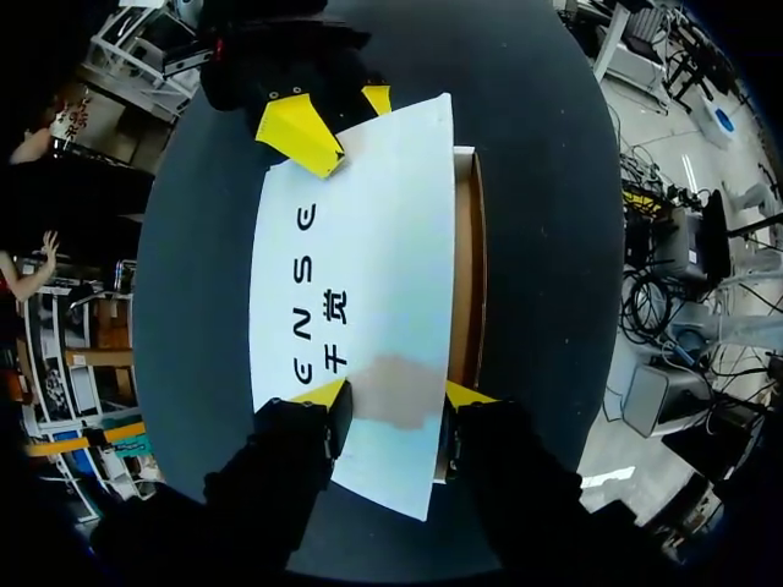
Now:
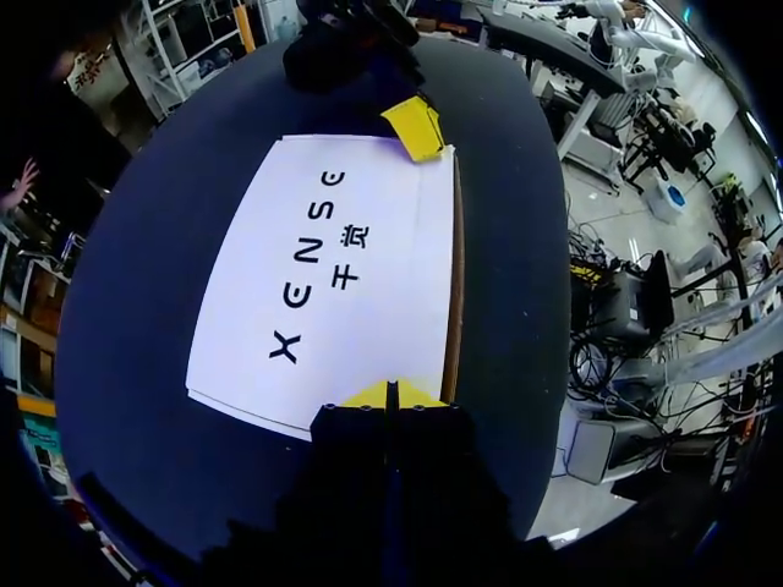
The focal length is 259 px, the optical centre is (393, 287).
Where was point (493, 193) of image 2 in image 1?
[538, 190]
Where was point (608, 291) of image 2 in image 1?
[667, 228]
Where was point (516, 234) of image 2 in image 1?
[566, 244]
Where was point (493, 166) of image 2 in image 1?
[536, 148]
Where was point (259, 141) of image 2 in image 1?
[262, 160]
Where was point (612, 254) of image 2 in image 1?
[668, 181]
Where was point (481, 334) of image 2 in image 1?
[519, 368]
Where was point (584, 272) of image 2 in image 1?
[642, 201]
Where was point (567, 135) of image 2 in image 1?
[603, 51]
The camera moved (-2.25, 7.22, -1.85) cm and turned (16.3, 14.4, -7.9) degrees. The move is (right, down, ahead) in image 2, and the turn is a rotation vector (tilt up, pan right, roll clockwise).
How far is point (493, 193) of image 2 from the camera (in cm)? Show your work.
Match in image 1: (538, 190)
Lens distortion: too large to triangulate
Depth ≈ 20.0 cm
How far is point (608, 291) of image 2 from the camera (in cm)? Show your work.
Match in image 1: (667, 228)
Lens distortion: too large to triangulate
Depth ≈ 74.7 cm
